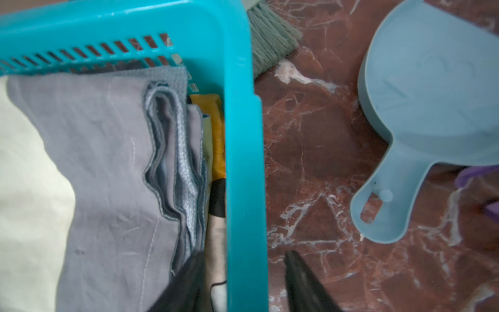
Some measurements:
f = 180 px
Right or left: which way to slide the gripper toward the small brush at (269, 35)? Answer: Should be right.
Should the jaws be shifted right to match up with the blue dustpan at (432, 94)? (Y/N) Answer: Y
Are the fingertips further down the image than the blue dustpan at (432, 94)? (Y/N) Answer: Y.
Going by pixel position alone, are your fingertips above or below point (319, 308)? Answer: The fingertips appear above point (319, 308) in the picture.
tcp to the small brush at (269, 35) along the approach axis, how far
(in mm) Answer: Around 156 millimeters forward.
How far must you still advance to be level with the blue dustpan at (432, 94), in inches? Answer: Around 4.1 inches forward.
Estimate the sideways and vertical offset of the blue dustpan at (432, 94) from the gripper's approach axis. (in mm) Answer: Shift 168 millimeters right and 65 millimeters up.
